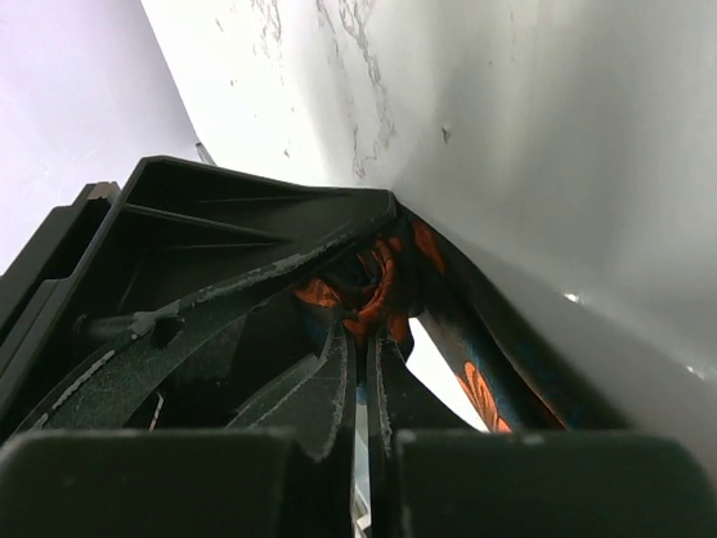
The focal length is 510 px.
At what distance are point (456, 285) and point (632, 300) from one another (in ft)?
0.197

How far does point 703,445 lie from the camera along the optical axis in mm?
89

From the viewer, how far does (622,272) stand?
0.088 m

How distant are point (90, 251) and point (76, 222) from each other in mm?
25

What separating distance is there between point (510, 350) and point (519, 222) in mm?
37

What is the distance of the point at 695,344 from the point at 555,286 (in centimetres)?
3.2

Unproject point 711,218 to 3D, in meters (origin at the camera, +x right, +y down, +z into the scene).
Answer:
(0.049, -0.007, 0.068)

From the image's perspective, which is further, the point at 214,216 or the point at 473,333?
the point at 214,216

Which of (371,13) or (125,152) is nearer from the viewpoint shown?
(371,13)

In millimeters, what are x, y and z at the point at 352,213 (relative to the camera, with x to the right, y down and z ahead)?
(-2, -17, 157)

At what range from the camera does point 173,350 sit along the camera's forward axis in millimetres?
128

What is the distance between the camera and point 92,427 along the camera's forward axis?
0.369 feet

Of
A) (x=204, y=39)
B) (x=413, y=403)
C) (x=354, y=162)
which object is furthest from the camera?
(x=204, y=39)

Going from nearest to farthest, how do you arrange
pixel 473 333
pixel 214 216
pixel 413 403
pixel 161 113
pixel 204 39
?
pixel 413 403, pixel 473 333, pixel 214 216, pixel 204 39, pixel 161 113

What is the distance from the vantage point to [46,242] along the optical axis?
5.62 inches

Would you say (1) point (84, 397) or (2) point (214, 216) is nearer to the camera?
(1) point (84, 397)

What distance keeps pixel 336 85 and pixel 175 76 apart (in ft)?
1.538

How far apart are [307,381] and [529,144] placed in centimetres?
6.3

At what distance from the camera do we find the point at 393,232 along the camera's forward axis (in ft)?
0.523

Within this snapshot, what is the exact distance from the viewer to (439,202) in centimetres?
14.0

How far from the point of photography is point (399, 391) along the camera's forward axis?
93 millimetres

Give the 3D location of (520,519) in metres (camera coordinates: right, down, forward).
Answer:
(0.010, 0.015, 0.031)

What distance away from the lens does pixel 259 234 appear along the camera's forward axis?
14.9 centimetres
